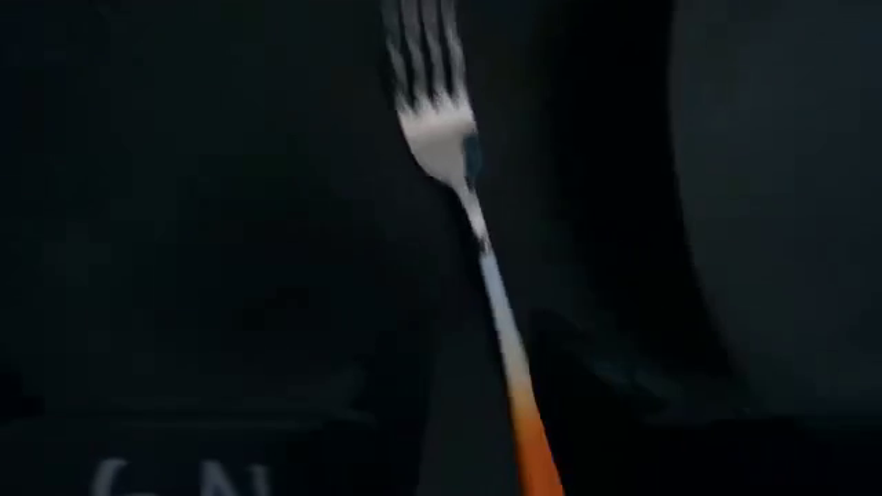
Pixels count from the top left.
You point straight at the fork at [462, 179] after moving 5 mm left and 29 mm up.
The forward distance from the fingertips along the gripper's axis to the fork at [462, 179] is 40 mm.
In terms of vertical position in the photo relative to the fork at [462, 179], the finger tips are further down.
